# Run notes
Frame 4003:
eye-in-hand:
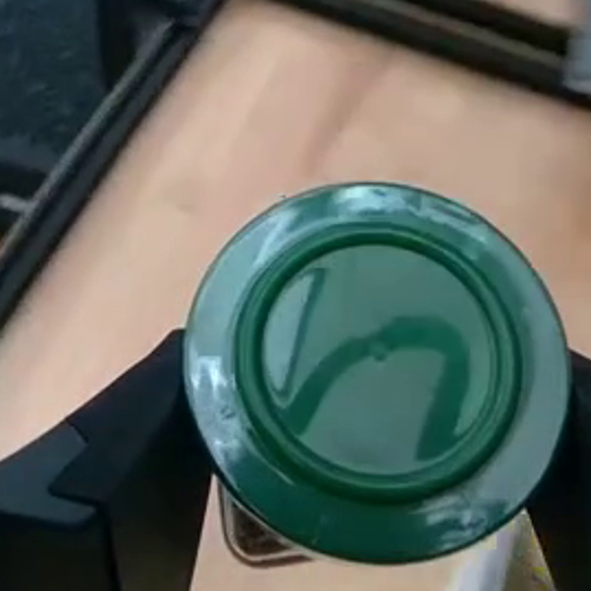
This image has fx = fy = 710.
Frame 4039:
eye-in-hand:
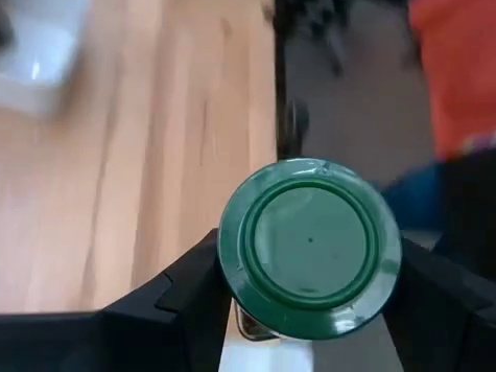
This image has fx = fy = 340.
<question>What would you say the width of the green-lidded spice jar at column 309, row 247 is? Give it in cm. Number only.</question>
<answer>4.2</answer>
